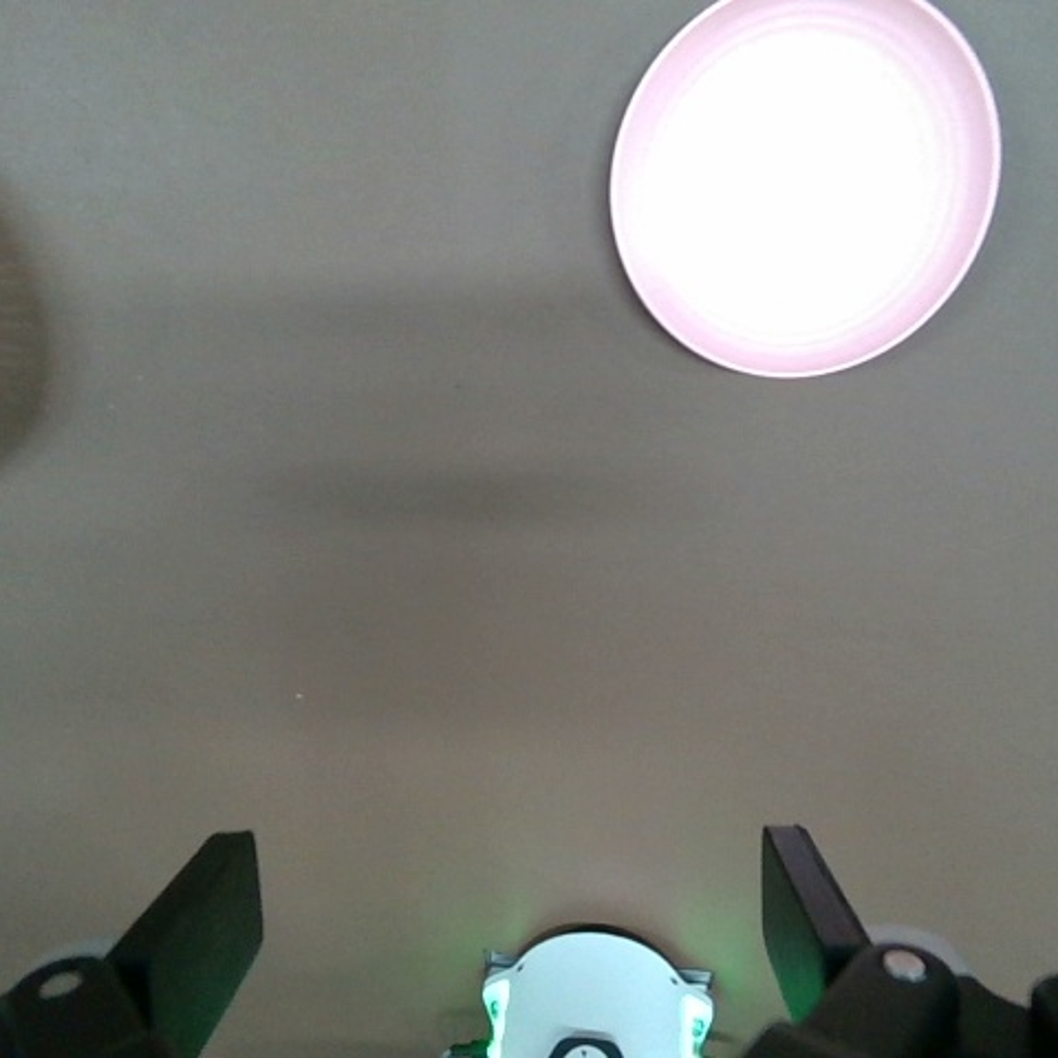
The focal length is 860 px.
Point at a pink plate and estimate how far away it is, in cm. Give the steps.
Location: (805, 186)
Opposite edges: (609, 189), (997, 189)
Size in the image = 997 − 609 = 388 px
Physical size ≈ 19.9 cm
Depth = focal length × physical size ÷ size in the image = 860 × 19.9 ÷ 388 = 44.1 cm
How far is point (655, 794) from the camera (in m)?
0.620
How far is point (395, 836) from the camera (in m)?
0.662
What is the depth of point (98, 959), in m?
0.107
